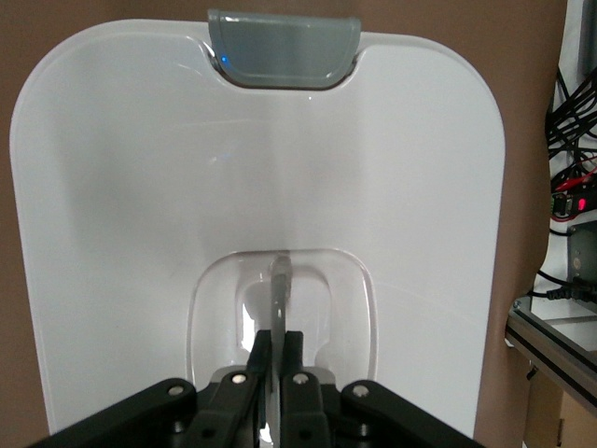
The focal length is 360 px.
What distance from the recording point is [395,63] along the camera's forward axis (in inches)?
6.16

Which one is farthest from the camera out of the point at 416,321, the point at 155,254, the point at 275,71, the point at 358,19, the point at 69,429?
the point at 358,19

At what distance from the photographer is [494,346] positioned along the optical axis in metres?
0.54

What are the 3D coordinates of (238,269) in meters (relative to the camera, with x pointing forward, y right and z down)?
(0.167, -0.029, 0.019)

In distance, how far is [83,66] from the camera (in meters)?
0.14

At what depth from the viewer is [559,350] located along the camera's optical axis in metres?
0.43

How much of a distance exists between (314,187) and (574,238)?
51.5cm

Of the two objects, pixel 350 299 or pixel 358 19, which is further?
pixel 358 19

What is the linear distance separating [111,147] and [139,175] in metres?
0.02

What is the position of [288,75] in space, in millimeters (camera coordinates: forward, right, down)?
(145, -5, -62)

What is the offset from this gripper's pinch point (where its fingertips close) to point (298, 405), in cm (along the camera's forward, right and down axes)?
(-6.5, 0.9, -1.3)

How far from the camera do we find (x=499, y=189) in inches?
6.84

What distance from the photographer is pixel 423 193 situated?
0.564 feet

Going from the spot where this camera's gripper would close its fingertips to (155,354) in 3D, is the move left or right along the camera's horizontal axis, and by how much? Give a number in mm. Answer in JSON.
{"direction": "left", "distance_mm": 61}

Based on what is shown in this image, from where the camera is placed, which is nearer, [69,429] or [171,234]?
[69,429]

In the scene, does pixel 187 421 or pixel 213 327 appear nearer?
pixel 187 421

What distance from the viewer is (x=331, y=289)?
0.17 metres

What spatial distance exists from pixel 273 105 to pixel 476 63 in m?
0.40

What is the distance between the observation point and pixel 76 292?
16.3 centimetres

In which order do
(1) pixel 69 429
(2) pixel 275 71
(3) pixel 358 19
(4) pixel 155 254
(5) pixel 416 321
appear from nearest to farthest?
(1) pixel 69 429 < (2) pixel 275 71 < (4) pixel 155 254 < (5) pixel 416 321 < (3) pixel 358 19

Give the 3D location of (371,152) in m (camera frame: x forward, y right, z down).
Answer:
(0.165, 0.032, -0.034)

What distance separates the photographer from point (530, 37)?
43.6cm

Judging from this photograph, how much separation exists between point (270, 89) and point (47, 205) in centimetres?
10.6

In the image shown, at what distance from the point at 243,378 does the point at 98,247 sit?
0.09m

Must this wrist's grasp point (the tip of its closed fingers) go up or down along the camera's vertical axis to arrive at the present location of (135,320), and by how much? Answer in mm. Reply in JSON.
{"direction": "up", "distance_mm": 19}

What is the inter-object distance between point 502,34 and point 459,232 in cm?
38.7

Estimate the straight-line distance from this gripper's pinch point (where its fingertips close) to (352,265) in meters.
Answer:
0.06
